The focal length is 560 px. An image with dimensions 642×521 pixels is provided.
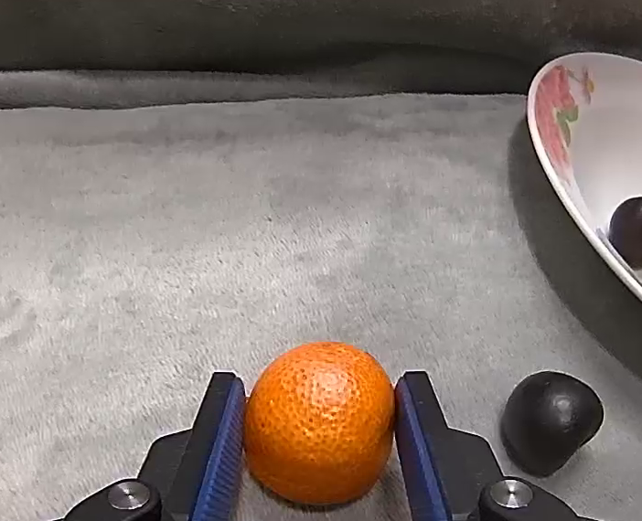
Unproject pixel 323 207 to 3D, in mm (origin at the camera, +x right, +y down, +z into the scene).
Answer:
(1, -18, 185)

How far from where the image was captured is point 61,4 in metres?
0.174

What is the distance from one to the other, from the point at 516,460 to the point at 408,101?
15.4 centimetres

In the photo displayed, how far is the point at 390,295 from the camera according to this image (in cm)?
16.7

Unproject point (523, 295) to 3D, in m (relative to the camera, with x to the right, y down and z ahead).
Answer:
(0.066, 0.012, 0.174)

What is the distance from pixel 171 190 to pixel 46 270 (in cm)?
4.9

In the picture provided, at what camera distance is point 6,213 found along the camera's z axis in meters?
0.164

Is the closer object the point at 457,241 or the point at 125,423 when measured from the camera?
the point at 125,423

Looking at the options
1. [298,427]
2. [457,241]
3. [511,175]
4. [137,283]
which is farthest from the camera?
[511,175]

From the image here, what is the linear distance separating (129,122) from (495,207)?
0.457 feet

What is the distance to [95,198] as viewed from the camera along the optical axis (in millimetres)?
173

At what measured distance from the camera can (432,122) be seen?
22.3 cm

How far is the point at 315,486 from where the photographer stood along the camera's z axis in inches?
4.38

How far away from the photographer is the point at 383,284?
6.65 inches

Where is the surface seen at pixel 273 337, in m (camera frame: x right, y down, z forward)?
(-0.013, 0.021, 0.153)

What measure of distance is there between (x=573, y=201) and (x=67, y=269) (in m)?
0.155

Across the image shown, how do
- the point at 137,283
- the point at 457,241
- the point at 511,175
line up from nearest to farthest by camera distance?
the point at 137,283
the point at 457,241
the point at 511,175

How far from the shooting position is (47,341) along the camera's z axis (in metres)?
0.140

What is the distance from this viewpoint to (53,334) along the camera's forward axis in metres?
0.141

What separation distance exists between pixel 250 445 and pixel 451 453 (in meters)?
0.047

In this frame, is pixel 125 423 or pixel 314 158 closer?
pixel 125 423

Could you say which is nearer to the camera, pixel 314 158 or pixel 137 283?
pixel 137 283

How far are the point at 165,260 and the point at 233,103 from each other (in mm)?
84
